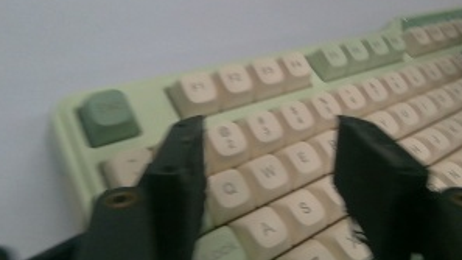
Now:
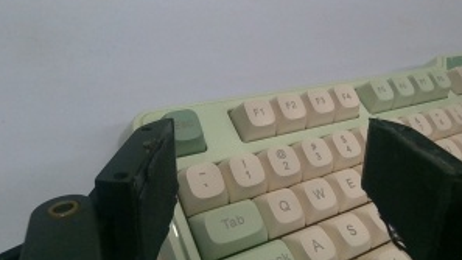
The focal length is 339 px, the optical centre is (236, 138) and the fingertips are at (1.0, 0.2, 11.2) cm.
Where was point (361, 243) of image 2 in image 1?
[316, 221]
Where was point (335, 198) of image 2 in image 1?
[286, 175]
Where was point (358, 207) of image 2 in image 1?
[312, 183]
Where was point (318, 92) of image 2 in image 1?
[264, 62]
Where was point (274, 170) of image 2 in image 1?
[217, 150]
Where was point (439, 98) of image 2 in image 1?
[394, 62]
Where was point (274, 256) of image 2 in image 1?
[218, 245]
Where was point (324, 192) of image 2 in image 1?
[274, 169]
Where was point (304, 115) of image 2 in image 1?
[249, 88]
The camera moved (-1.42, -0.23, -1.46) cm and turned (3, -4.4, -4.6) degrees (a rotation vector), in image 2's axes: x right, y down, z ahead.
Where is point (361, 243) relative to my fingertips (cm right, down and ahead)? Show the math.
Match in image 1: (316, 221)
Lens distortion: small
With the camera's turn undone = (316, 221) rotated by (-3, 4.4, 4.6) degrees = (337, 250)
Parallax in x = 337 - 361 = -24 px
Pixels from centre = 337 - 236 = 101 px
Depth = (focal length × move right - pixels from centre × move ahead) / parallax = (339 × (-1.42) - 101 × (-1.46)) / (-24) = (-481.38 - (-147.46)) / (-24) = -333.92 / (-24) = 13.9 cm
Right of the camera = (x - centre x) × depth / focal length = (361 - 236) × 13.9 / 339 = 5.1 cm
Down from the camera = (y - centre y) × depth / focal length = (243 - 138) × 13.9 / 339 = 4.3 cm
Offset = (right, down, depth) - fingertips = (5.1, 4.3, 13.9) - (1.0, 0.2, 11.2) = (4.1, 4.1, 2.7) cm
Between the fingers? no
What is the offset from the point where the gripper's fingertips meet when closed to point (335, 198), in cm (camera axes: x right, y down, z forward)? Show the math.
Match in image 1: (286, 175)
Lens distortion: small
With the camera's turn undone = (286, 175) rotated by (-3, 4.4, 4.6) degrees = (309, 199)
Parallax in x = 309 - 335 = -26 px
Pixels from centre = 309 - 236 = 73 px
Depth = (focal length × move right - pixels from centre × move ahead) / parallax = (339 × (-1.42) - 73 × (-1.46)) / (-26) = (-481.38 - (-106.58)) / (-26) = -374.8 / (-26) = 14.4 cm
Right of the camera = (x - centre x) × depth / focal length = (335 - 236) × 14.4 / 339 = 4.2 cm
Down from the camera = (y - centre y) × depth / focal length = (198 - 138) × 14.4 / 339 = 2.5 cm
Offset = (right, down, depth) - fingertips = (4.2, 2.5, 14.4) - (1.0, 0.2, 11.2) = (3.2, 2.3, 3.2) cm
Between the fingers? no
